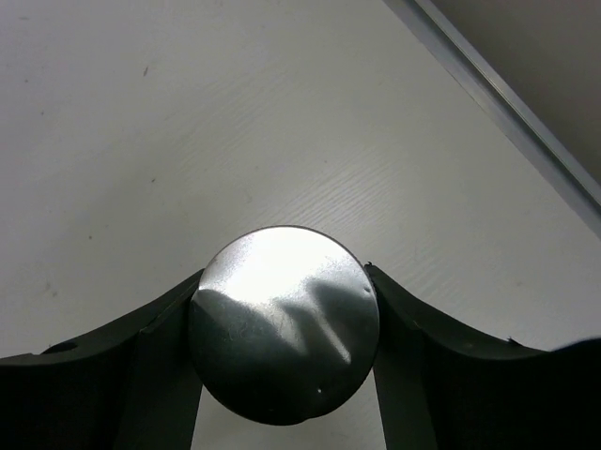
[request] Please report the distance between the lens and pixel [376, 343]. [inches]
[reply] approx. 4.1 in
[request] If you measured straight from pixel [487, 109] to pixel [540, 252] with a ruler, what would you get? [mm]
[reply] approx. 113 mm
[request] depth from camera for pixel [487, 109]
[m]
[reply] approx. 0.279 m
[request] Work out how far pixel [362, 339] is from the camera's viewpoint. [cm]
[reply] approx. 10.4 cm
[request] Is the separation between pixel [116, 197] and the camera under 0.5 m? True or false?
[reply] true
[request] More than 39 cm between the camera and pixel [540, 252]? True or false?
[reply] false
